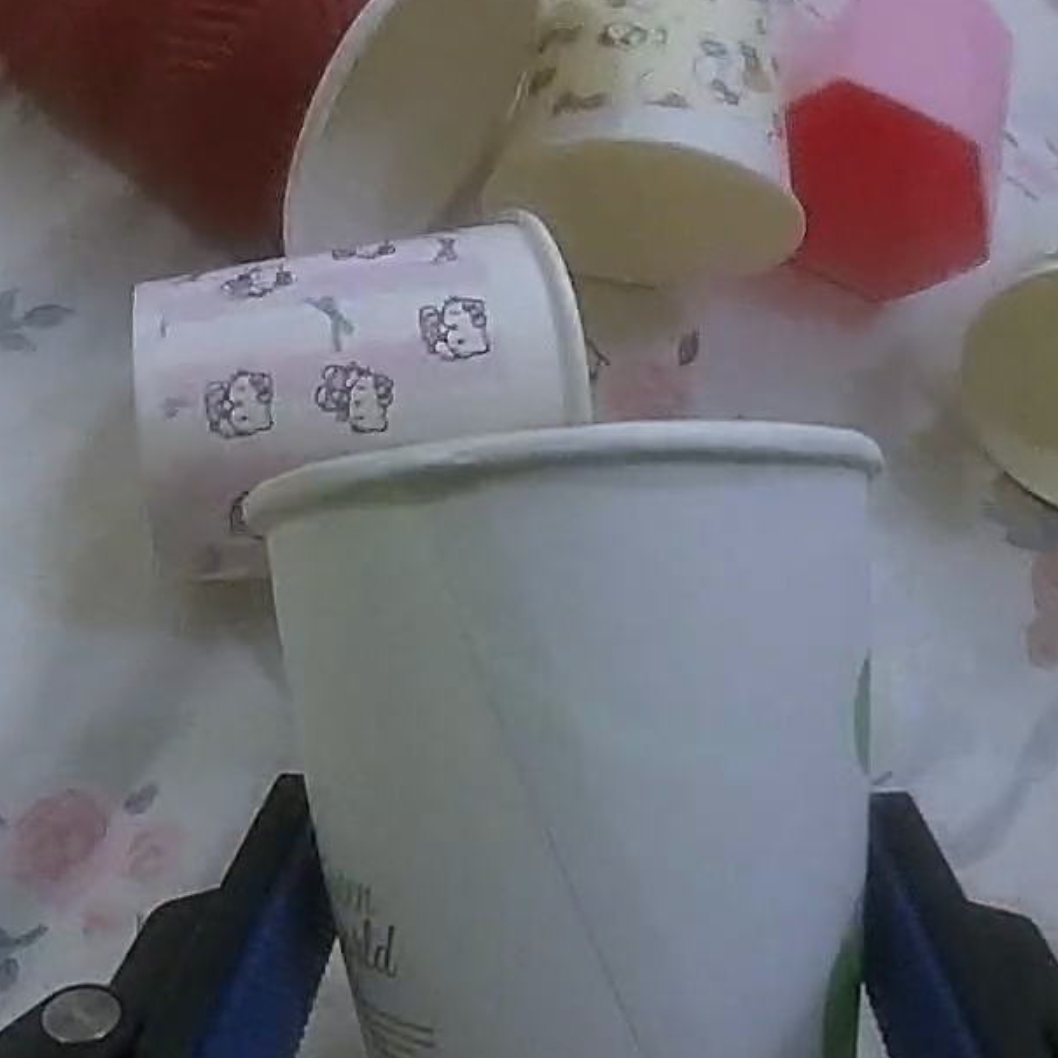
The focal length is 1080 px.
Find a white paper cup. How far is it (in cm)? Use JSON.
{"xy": [579, 665], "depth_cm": 8.4}
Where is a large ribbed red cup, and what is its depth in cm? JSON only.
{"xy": [298, 49], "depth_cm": 16.9}
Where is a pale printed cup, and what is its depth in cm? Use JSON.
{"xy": [647, 144], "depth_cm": 20.1}
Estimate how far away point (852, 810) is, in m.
0.10
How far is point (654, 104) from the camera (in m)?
0.20
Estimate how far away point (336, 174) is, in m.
0.19
